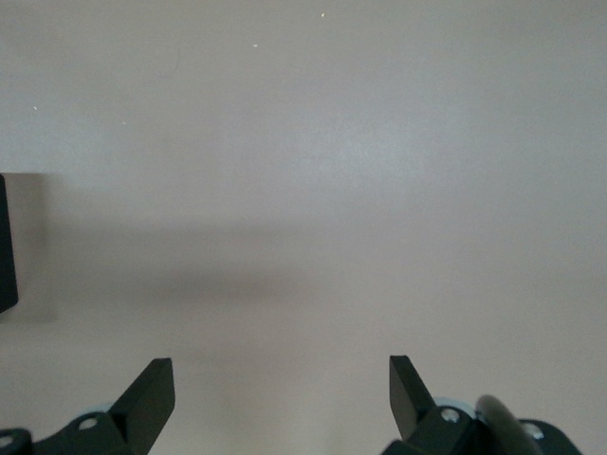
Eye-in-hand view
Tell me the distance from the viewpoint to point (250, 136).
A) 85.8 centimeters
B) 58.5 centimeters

B

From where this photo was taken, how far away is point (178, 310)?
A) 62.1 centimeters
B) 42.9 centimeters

A

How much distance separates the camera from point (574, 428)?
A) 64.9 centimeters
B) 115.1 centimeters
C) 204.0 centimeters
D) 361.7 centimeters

A

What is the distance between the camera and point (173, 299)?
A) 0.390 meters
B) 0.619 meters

B

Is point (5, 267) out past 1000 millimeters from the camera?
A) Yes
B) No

B

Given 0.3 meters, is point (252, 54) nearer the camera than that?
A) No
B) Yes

A

